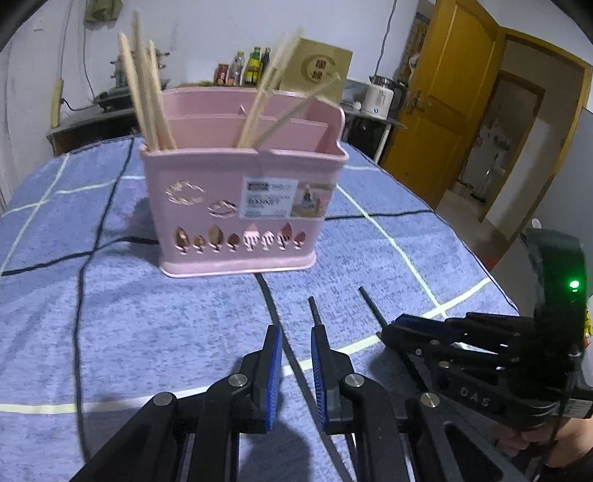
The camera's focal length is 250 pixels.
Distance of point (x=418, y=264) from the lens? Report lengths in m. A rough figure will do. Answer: about 0.27m
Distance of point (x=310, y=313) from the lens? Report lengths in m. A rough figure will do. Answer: about 0.19m
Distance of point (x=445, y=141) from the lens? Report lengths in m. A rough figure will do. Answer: about 1.46m
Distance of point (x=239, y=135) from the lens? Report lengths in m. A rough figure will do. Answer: about 0.18m
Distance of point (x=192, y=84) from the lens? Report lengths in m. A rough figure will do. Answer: about 0.97m
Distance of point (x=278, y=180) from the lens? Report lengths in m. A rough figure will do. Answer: about 0.16m
